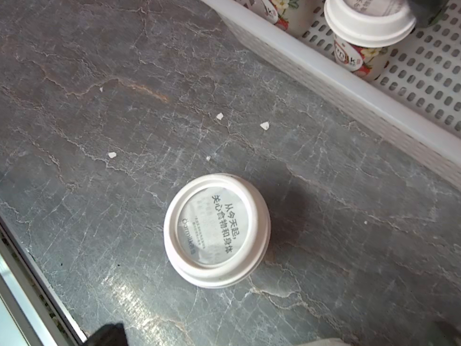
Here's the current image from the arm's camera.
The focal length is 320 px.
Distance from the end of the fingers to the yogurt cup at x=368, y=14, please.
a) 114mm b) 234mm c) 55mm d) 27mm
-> b)
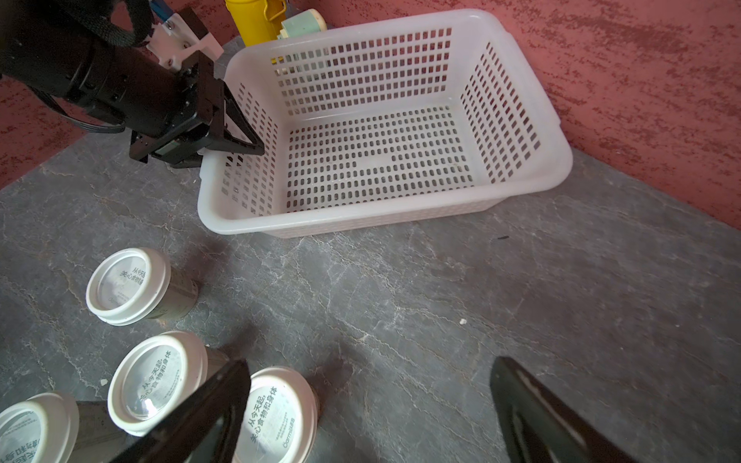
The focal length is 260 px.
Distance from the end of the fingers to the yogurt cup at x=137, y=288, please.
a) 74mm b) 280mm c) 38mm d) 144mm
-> b)
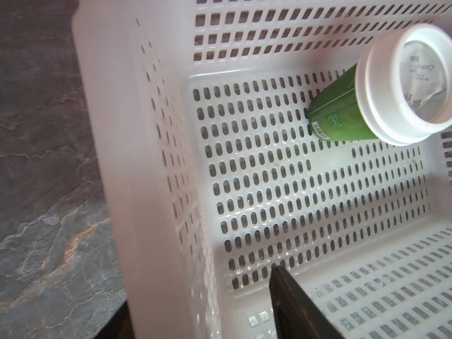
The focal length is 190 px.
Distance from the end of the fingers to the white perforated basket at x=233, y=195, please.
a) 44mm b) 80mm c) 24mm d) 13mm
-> b)
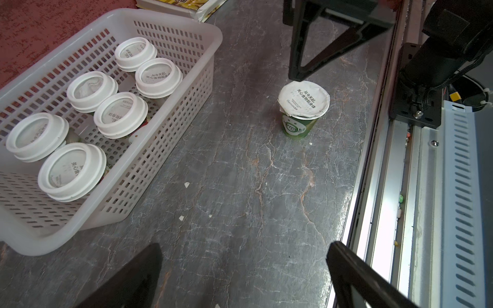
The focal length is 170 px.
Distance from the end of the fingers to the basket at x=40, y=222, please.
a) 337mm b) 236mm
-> b)
